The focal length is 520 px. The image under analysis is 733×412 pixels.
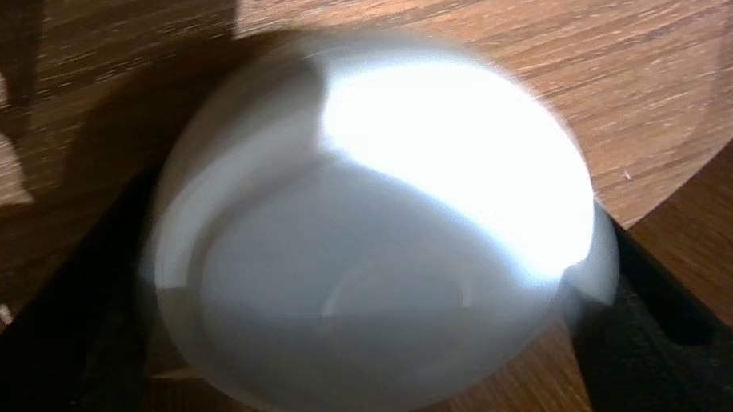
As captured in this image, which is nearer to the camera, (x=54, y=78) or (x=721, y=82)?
(x=54, y=78)

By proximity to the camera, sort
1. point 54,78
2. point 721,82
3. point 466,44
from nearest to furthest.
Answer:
point 54,78 → point 466,44 → point 721,82

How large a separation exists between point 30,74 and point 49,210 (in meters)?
0.03

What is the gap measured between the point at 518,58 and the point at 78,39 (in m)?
0.11

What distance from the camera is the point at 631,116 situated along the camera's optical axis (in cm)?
16.8

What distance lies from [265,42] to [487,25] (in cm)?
5.8

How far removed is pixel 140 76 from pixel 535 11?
0.329 ft

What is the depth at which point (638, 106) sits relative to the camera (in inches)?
6.59

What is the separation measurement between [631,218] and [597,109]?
0.05 m

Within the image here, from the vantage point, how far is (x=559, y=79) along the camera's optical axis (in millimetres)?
153

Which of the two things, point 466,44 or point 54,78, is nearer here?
point 54,78

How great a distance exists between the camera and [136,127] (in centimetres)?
11.9

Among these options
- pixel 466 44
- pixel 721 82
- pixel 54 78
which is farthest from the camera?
pixel 721 82

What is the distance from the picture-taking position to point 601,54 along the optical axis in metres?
0.15

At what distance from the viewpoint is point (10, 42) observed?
0.10 meters

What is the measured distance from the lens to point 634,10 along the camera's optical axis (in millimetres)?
150

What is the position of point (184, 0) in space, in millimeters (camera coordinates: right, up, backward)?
(-39, 45, -109)

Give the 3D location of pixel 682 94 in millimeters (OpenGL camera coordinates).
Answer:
(98, 35, -171)

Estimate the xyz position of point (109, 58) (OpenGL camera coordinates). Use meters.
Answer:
(-0.056, 0.032, -0.110)

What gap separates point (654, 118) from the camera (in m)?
0.17

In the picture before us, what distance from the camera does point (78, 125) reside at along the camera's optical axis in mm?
114
